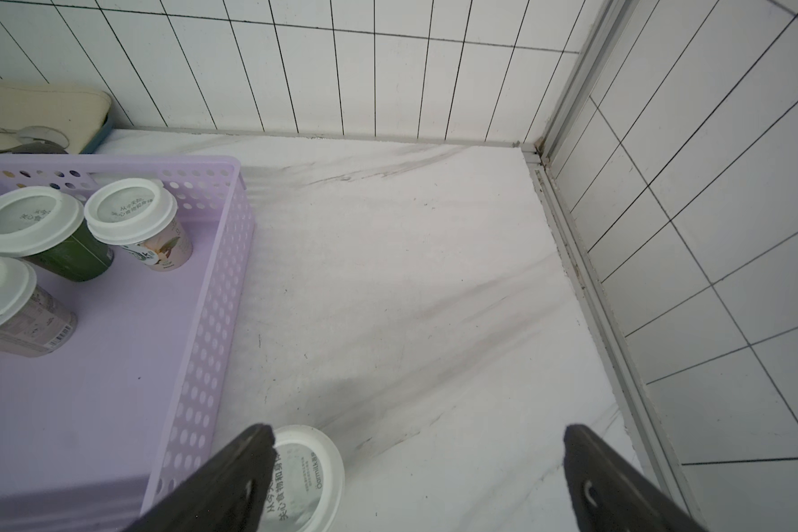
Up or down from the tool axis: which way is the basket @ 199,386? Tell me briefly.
Shift down.
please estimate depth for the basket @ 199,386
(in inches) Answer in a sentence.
From where the picture was taken, the basket @ 199,386 is about 9.7 in away.
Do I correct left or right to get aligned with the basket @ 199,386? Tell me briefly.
The basket @ 199,386 lies to the gripper's left.
